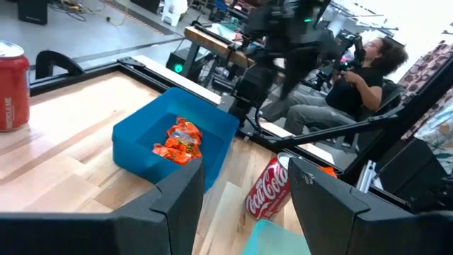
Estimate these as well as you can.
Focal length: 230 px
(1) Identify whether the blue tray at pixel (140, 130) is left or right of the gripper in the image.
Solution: left
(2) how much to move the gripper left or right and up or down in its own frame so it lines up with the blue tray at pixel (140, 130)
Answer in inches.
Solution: left: 7.5 and down: 4.2
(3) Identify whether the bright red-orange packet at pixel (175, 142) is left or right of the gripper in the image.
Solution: left
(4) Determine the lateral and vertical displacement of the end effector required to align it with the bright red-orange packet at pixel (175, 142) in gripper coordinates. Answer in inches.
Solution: left: 4.6 and down: 5.0
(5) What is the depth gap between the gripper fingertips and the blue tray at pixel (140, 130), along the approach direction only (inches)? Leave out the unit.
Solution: 13.4
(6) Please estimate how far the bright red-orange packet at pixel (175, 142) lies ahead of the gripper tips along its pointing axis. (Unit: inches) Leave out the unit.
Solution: 12.9
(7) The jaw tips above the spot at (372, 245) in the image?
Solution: yes
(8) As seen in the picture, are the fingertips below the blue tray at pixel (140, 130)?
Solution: yes
